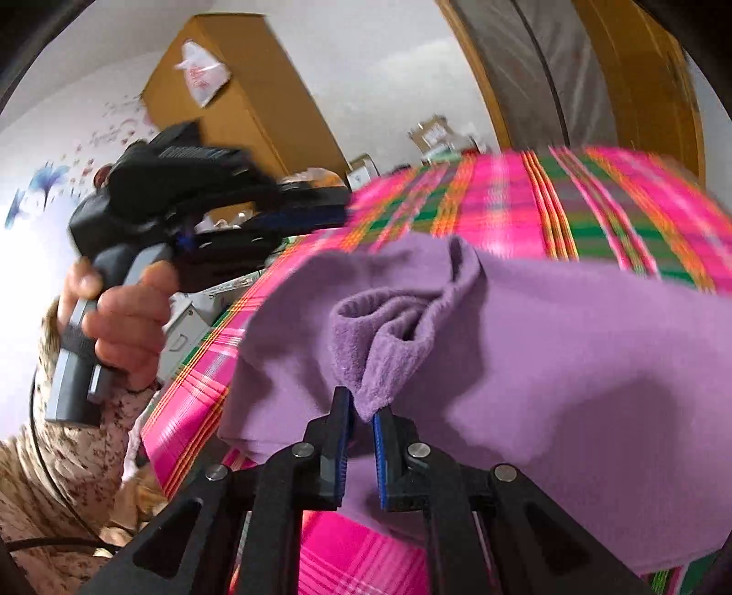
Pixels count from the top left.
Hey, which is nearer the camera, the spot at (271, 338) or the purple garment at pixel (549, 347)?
The purple garment at pixel (549, 347).
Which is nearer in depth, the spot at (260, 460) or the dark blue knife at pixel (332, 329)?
Can't see any dark blue knife.
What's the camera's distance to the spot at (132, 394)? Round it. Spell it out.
Twelve centimetres.
